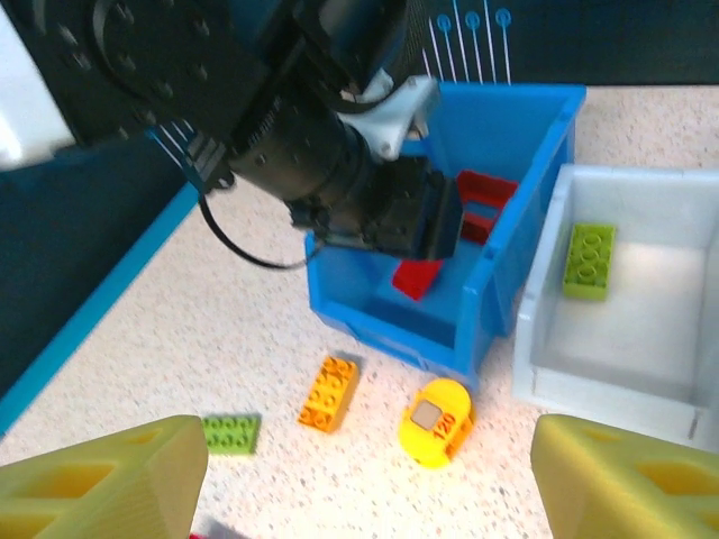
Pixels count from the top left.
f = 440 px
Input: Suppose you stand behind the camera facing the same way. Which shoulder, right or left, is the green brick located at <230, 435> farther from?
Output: Right
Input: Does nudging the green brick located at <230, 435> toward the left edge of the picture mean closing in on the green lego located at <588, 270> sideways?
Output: No
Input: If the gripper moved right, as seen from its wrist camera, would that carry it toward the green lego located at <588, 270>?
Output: Yes
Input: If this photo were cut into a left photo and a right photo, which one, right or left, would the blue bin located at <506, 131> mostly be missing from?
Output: Left
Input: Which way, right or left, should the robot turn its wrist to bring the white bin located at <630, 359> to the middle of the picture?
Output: Right
